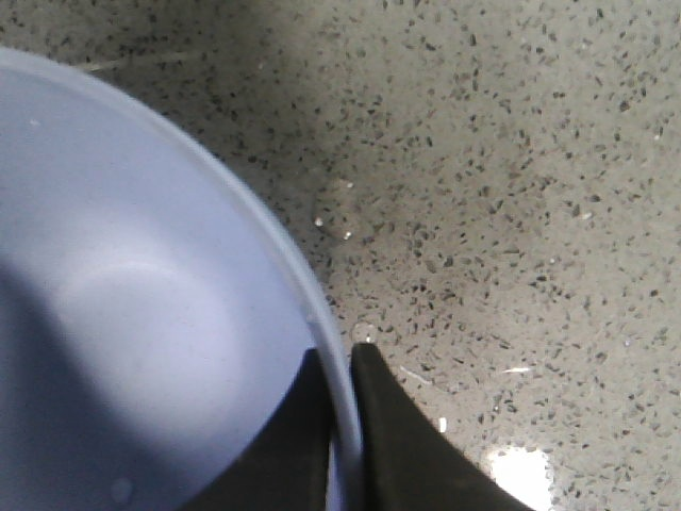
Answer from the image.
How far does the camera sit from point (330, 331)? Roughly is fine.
Roughly 10 cm.
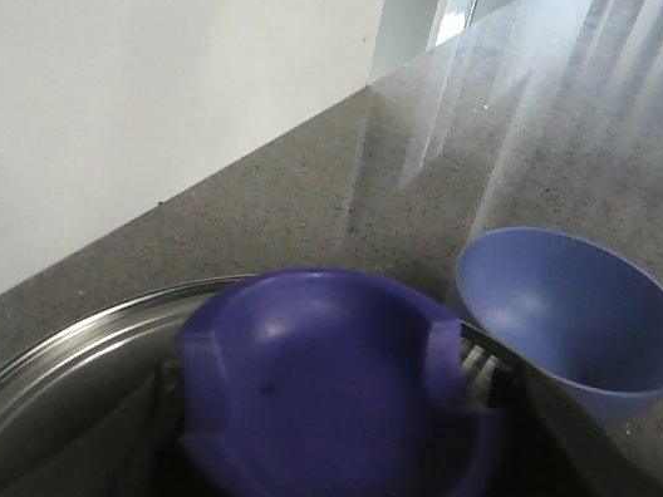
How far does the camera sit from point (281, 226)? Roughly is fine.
Roughly 51 cm.
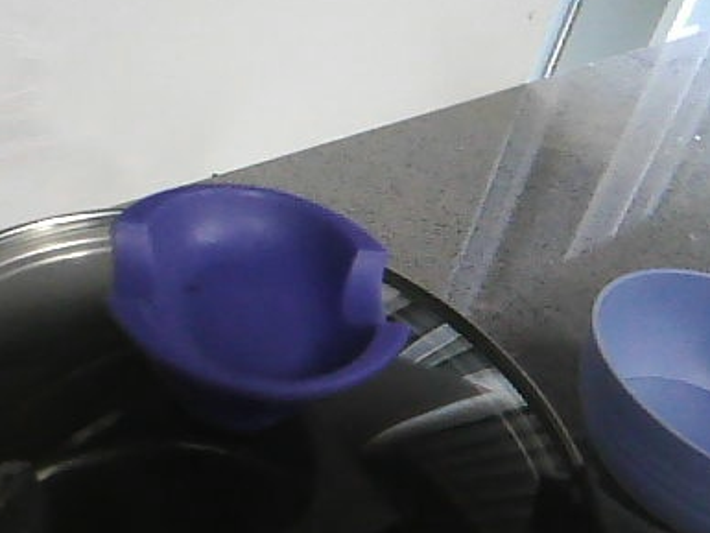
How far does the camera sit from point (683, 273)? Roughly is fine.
Roughly 46 cm.
